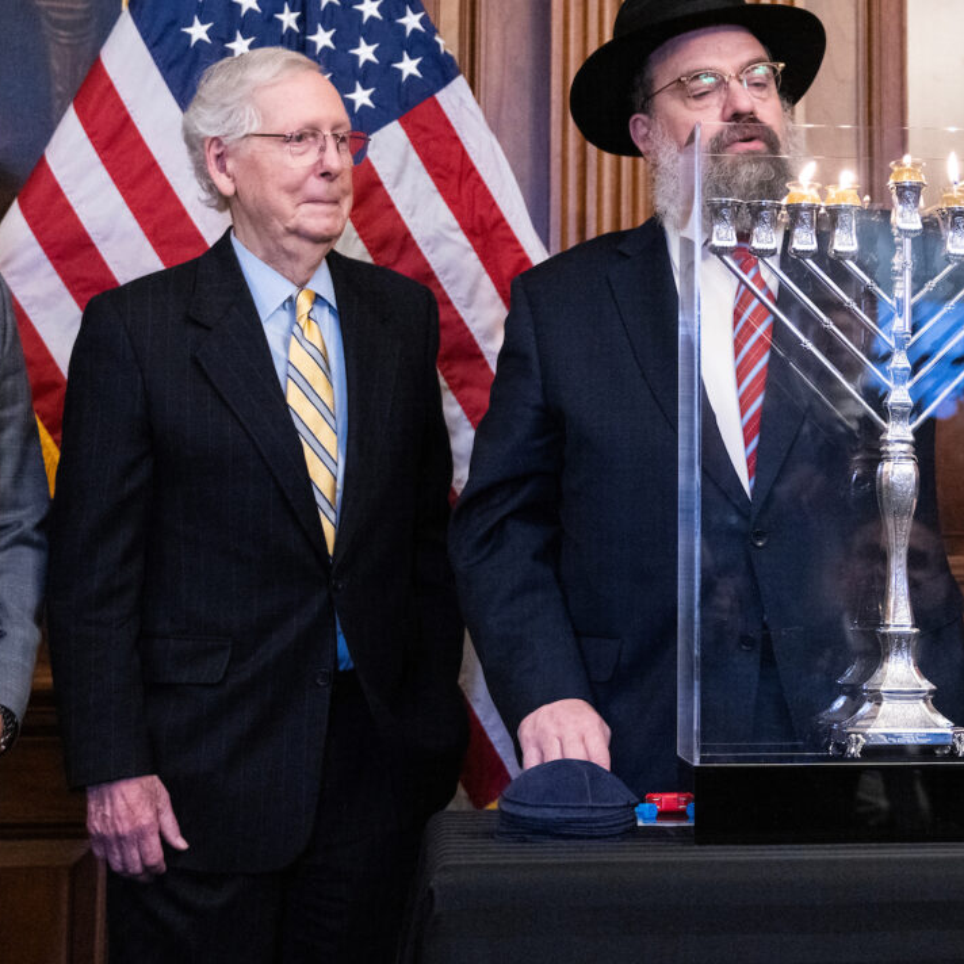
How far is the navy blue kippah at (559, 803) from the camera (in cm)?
179.8
